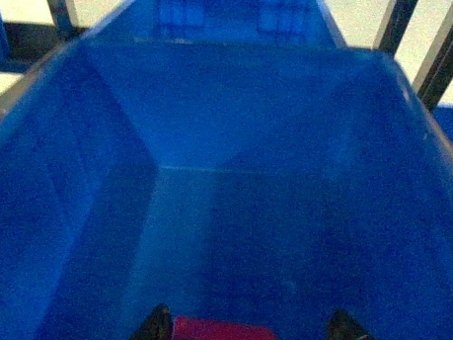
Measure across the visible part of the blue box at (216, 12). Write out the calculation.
True size ≈ 33.3 cm
Endpoints: (117, 8), (331, 17)
Size in pixels = √((331 - 117)² + (17 - 8)²) = 214 px
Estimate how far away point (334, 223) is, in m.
0.451
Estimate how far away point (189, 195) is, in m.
0.488
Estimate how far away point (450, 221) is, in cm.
24.0
